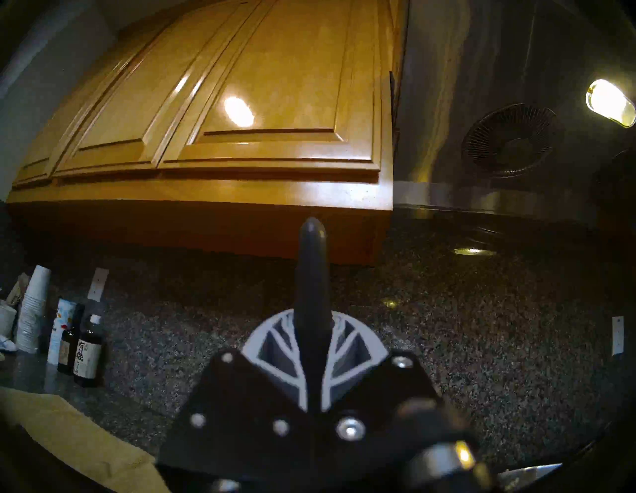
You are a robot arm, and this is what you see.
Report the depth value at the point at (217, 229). 52.6 cm
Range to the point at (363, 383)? 6.8 cm
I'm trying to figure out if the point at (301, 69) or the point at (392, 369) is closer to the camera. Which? the point at (392, 369)
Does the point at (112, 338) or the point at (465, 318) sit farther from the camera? the point at (112, 338)
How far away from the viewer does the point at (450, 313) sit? 54.1 cm
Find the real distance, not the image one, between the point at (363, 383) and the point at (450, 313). 57.6 cm
